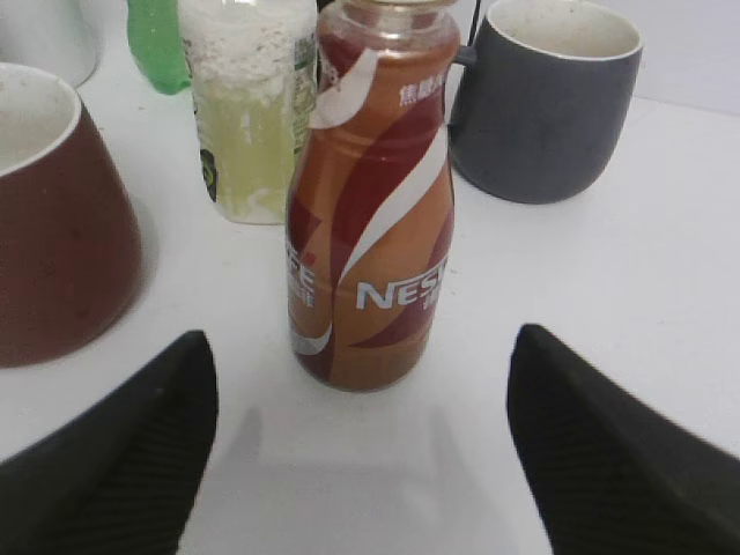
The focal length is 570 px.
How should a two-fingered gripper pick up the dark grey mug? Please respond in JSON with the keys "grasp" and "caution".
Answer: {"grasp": "Close the fingers around opposite sides of the mug's body, or pinch its wall at the rim, keeping it upright.", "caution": "Avoid striking the neighbouring containers, and keep the mug level in case it holds liquid."}
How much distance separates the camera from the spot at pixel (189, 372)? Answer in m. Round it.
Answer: 0.10 m
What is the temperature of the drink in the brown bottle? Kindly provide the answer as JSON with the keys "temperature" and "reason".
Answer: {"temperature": null, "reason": "The temperature of a drink cannot be determined from a photo."}
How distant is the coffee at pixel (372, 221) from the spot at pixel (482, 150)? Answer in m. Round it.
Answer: 0.15 m
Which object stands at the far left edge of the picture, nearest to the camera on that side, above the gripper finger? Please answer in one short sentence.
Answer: It is a reddish-brown cup with a pale interior.
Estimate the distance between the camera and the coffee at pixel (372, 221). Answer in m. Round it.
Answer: 0.16 m
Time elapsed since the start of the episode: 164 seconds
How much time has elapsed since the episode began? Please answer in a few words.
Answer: 164 seconds
